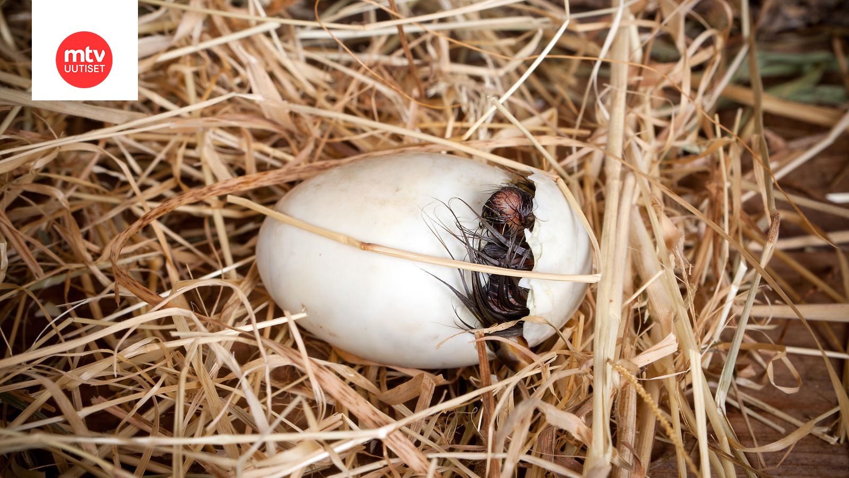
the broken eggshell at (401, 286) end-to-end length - 69 mm.
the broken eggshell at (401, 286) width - 44 mm.
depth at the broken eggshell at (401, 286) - 134 mm.
